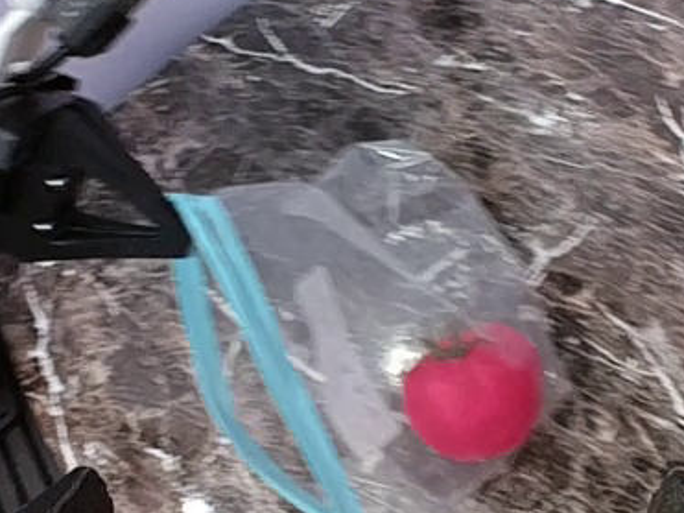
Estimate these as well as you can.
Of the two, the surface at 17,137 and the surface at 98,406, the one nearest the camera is the surface at 17,137.
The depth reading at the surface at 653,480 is 31.1 cm.
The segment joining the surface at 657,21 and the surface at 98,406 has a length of 56.1 cm.
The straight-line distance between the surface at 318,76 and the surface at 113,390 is 33.0 cm.
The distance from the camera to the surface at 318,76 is 57.1 cm.
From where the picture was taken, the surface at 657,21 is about 47.1 cm away.
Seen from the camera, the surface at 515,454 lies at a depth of 34.8 cm.
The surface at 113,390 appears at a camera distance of 46.5 cm.
